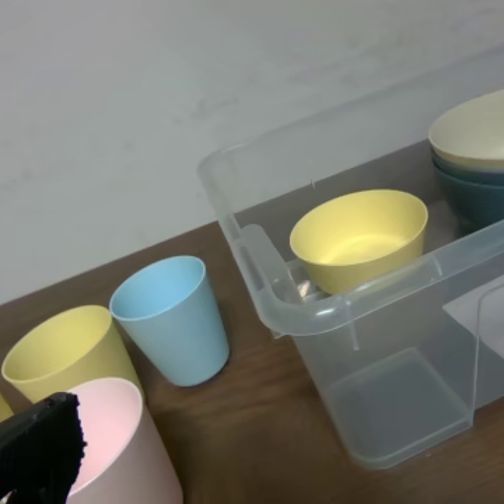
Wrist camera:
Cropping away the half of the image without the yellow bowl seen at <356, 238>, which half would be kept, left or right?
right
From the camera's view, which side of the gripper is the pink cup seen at <128, 475> not on, right or left?
right
